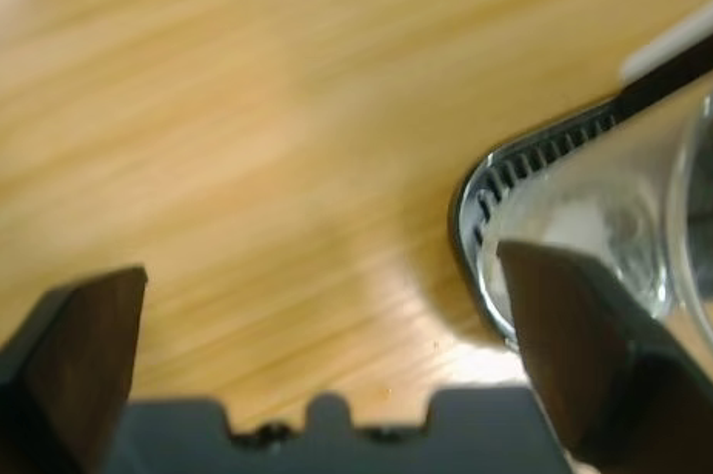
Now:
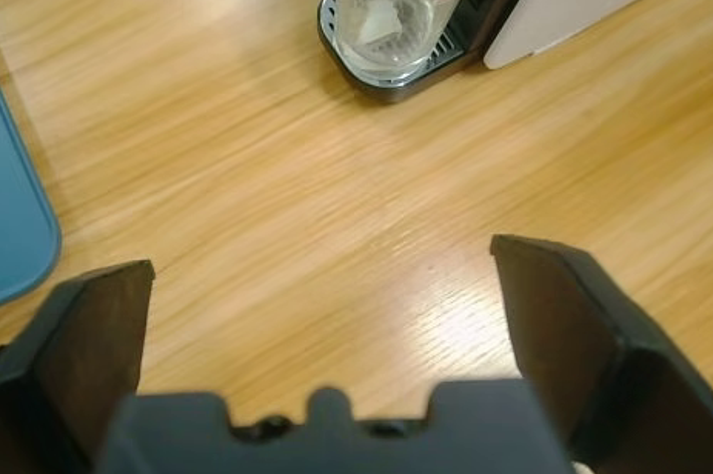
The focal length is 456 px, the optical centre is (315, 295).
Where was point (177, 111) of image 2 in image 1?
[185, 330]
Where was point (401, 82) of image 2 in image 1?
hidden
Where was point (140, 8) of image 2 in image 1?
[135, 122]
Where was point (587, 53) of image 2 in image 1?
out of view
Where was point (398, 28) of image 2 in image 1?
hidden
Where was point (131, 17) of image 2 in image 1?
[117, 139]
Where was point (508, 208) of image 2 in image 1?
out of view
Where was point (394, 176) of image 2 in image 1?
hidden
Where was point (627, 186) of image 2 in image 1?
out of view
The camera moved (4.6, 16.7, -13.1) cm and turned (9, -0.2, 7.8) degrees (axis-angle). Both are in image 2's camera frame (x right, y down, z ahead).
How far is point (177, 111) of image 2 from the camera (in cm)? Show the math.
Same point in image 1: (185, 330)
Lens distortion: small
With the camera's turn undone = (185, 330) rotated by (-9, 0.2, -7.8) degrees = (194, 421)
Parallax in y = 421 - 111 = 310 px
Pixels from centre = 421 - 295 = 126 px
Depth = (focal length * move down - pixels from centre * move ahead) / parallax = (456 * 16.7 - 126 * (-13.1)) / 310 = (7615.2 - (-1650.6)) / 310 = 9265.8 / 310 = 29.9 cm
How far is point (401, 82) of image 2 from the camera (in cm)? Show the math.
Same point in image 1: hidden, so can't triangulate
Depth ~ 29.0 cm
